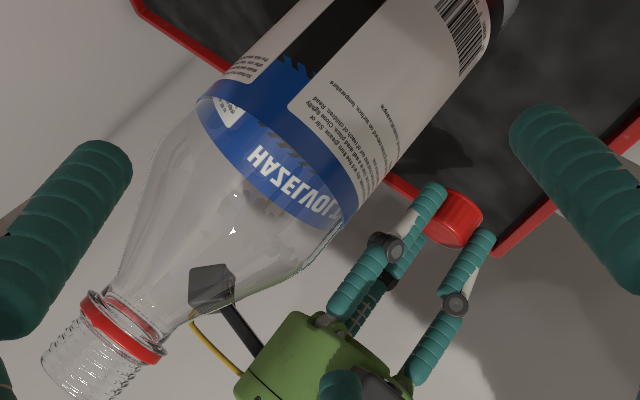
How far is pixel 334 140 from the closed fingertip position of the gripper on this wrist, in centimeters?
4.9

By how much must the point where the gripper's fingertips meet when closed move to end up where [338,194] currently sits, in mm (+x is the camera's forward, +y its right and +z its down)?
(43, 5, -13)

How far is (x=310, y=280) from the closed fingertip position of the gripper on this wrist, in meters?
0.43

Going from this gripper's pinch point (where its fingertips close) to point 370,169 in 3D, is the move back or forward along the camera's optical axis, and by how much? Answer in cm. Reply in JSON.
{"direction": "forward", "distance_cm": 5.2}

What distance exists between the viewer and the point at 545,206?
12.70 inches

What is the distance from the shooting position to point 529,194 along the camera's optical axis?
0.34 meters

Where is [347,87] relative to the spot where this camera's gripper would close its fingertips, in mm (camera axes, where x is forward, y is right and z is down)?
(40, 8, -50)

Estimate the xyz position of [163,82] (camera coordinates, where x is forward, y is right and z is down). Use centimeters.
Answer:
(66.3, -21.3, -16.0)

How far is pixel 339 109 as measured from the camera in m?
0.17

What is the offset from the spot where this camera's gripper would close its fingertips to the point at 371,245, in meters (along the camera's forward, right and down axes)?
(0.130, 0.026, 0.013)

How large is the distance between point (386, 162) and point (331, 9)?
0.06 metres

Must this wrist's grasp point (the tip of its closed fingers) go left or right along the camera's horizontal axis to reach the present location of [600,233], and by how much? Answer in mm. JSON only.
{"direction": "right", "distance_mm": 42}

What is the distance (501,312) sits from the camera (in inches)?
21.25

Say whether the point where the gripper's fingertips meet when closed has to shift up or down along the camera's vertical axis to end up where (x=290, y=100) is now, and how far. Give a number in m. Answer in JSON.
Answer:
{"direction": "up", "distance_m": 0.045}

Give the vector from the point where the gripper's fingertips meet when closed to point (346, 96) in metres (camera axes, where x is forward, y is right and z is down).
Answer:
(0.040, 0.007, -0.047)

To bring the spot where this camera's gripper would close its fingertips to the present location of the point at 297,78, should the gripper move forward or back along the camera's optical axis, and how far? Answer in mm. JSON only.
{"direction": "forward", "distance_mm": 38}

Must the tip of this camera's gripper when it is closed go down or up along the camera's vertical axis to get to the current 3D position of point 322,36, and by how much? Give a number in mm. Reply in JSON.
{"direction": "up", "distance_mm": 70}

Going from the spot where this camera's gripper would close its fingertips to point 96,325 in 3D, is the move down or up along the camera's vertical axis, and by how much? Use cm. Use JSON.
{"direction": "down", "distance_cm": 2.9}

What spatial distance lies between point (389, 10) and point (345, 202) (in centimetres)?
7.3

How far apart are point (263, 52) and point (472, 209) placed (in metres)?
0.16
